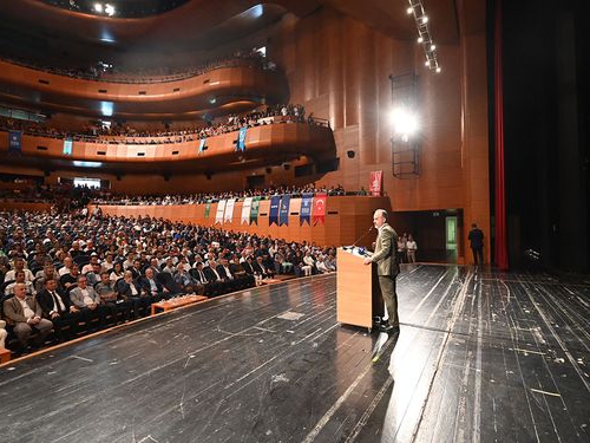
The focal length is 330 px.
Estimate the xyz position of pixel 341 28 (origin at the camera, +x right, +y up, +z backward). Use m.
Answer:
(2.21, 9.12, -15.71)

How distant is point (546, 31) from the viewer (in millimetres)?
9056

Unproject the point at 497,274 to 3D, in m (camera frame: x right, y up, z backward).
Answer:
(4.65, -1.22, -7.59)

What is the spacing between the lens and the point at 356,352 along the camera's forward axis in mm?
2943

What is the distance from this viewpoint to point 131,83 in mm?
20068

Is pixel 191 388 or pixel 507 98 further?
pixel 507 98

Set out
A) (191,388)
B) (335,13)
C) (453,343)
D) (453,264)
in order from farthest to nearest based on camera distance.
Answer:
(335,13), (453,264), (453,343), (191,388)

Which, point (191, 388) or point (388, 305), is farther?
point (388, 305)

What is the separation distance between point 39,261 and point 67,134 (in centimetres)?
1656

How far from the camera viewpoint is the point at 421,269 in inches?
350

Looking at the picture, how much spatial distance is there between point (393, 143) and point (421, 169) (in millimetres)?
1609

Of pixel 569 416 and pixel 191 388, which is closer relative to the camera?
pixel 569 416

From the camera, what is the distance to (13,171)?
18383 millimetres

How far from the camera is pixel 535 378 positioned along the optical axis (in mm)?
2400

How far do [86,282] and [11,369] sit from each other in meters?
2.08

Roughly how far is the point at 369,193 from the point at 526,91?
243 inches

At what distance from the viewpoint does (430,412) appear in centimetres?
200

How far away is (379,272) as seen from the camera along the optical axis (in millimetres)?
3411

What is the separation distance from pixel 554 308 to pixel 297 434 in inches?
165

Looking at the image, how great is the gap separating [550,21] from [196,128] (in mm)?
18543

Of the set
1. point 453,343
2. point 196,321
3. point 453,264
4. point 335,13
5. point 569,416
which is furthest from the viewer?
point 335,13

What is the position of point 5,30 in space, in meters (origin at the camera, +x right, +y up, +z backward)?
(-16.90, 11.14, -19.39)

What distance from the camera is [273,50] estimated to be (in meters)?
19.0
